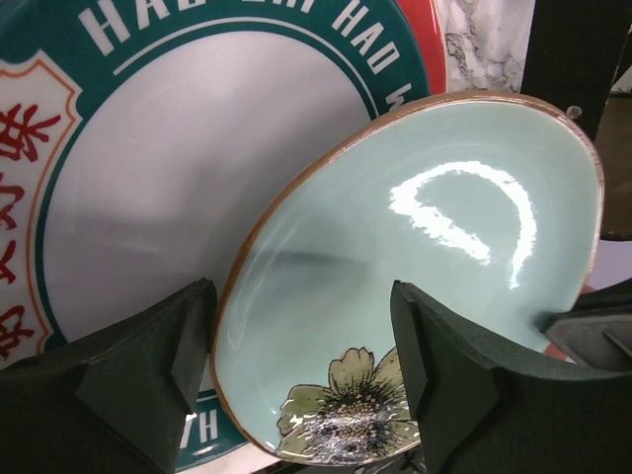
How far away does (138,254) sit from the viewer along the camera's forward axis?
130 millimetres

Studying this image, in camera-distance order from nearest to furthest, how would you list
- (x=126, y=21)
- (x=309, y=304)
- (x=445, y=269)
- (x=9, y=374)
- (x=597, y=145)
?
(x=9, y=374)
(x=126, y=21)
(x=309, y=304)
(x=445, y=269)
(x=597, y=145)

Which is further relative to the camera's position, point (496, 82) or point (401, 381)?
point (496, 82)

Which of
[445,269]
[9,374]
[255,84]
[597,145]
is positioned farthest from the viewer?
[597,145]

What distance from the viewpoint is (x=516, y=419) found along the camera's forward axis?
57 millimetres

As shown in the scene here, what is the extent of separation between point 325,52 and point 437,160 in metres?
0.058

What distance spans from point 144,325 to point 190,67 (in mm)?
76

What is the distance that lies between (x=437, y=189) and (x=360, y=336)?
74 millimetres

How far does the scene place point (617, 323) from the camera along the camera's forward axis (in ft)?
0.702

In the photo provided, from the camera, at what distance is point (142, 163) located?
119mm

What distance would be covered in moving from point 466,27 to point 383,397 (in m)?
0.217

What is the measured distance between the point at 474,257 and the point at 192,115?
0.464 feet

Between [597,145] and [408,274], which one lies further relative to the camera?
[597,145]

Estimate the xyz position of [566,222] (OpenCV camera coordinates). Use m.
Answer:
(0.120, -0.009, 0.187)

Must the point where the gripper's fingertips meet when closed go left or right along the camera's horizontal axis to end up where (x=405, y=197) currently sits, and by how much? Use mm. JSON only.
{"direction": "right", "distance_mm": 40}

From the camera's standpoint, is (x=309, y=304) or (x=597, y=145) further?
(x=597, y=145)

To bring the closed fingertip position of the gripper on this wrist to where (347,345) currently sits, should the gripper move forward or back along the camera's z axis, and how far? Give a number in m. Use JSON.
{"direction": "forward", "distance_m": 0.026}

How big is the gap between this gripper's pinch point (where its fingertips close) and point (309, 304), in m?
0.013

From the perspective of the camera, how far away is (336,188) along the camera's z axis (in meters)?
0.134

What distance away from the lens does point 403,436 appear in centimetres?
20.0

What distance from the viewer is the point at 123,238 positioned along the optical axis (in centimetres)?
12.4

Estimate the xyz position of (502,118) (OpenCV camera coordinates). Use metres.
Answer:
(0.065, -0.044, 0.136)

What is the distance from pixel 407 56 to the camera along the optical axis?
16.1cm

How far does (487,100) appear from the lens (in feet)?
0.421

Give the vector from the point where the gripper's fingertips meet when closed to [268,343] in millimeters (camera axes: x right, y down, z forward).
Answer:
(-14, 22, 5)

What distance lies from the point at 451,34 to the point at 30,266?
234mm

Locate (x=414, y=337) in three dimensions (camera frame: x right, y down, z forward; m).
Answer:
(0.028, 0.028, 0.115)
